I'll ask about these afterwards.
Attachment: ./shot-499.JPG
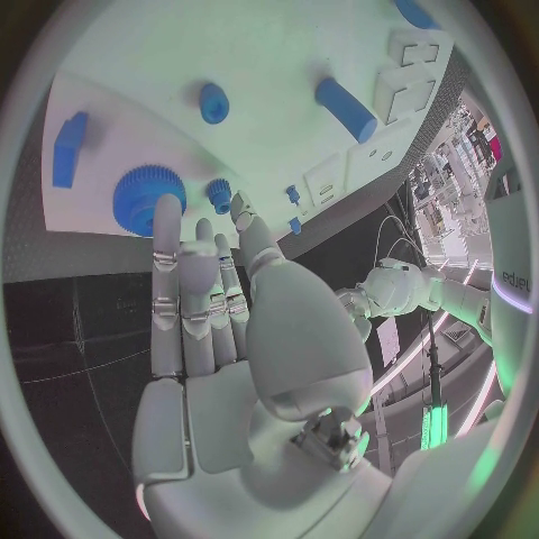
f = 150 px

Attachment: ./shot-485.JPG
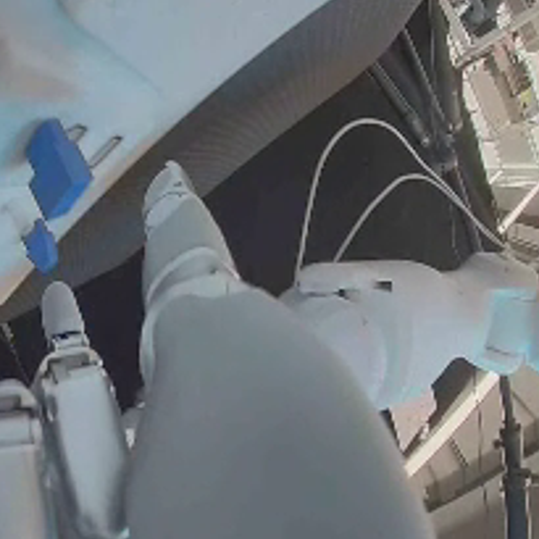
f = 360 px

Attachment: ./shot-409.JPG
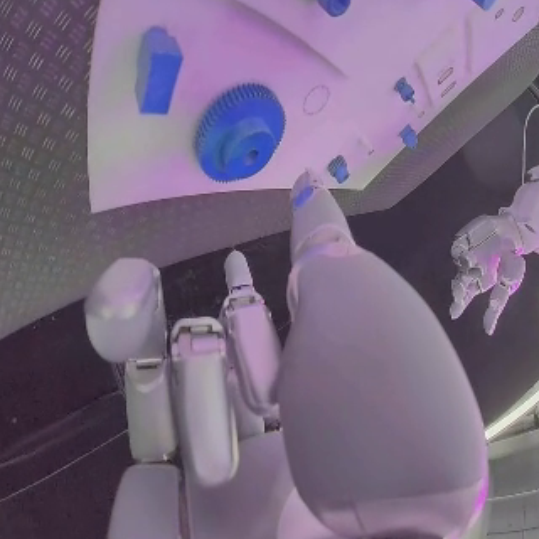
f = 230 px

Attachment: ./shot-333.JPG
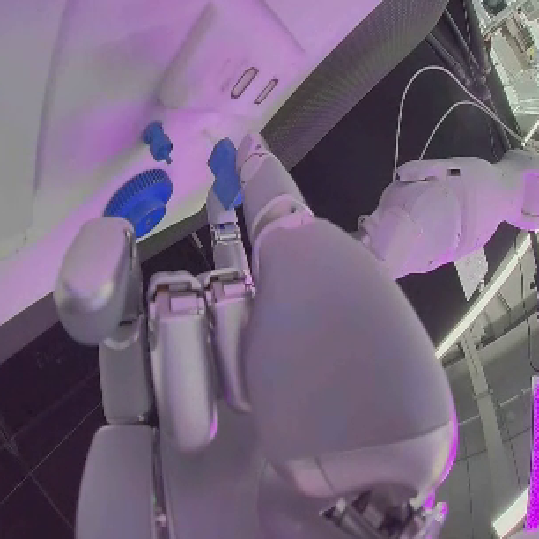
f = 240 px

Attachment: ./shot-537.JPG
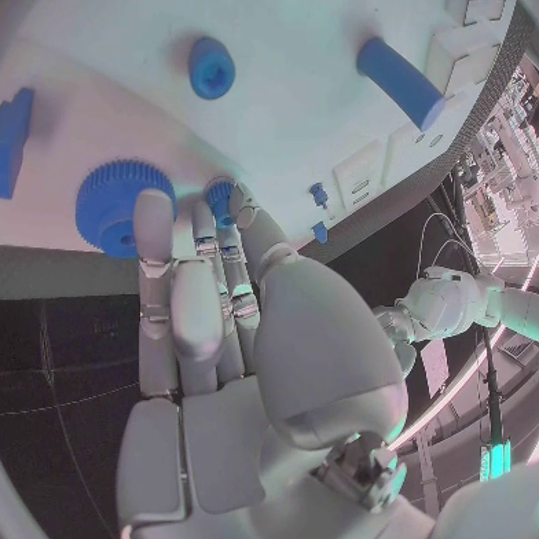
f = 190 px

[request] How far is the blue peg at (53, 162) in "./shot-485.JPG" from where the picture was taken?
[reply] 11.1 cm
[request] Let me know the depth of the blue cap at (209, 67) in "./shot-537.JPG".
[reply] 3.8 cm
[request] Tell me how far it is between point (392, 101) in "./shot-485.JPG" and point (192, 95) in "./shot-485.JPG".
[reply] 57.7 cm
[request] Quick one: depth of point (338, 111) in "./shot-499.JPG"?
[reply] 6.4 cm
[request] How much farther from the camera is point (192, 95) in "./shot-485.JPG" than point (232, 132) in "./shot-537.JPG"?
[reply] 13.7 cm
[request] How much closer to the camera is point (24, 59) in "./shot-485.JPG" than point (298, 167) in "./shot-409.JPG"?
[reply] 14.0 cm
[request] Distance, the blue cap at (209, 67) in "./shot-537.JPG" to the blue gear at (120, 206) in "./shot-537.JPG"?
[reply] 7.3 cm
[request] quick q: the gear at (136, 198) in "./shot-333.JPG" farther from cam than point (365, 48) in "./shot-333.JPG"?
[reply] no
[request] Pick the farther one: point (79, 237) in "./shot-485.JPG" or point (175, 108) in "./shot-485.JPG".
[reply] point (79, 237) in "./shot-485.JPG"
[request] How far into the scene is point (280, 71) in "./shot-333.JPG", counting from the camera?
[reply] 16.4 cm
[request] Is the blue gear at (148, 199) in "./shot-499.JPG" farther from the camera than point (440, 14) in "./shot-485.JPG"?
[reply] no
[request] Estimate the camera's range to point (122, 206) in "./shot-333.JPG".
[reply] 14.8 cm
